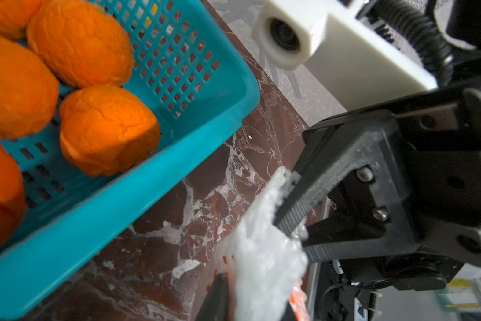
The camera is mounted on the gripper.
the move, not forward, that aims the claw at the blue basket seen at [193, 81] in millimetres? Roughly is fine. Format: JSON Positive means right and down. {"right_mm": -53, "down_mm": -66}
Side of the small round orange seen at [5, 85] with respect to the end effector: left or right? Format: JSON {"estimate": "left"}
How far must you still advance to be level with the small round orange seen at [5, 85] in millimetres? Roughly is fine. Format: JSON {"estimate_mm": 60}
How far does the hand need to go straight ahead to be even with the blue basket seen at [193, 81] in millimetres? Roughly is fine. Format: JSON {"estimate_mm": 161}
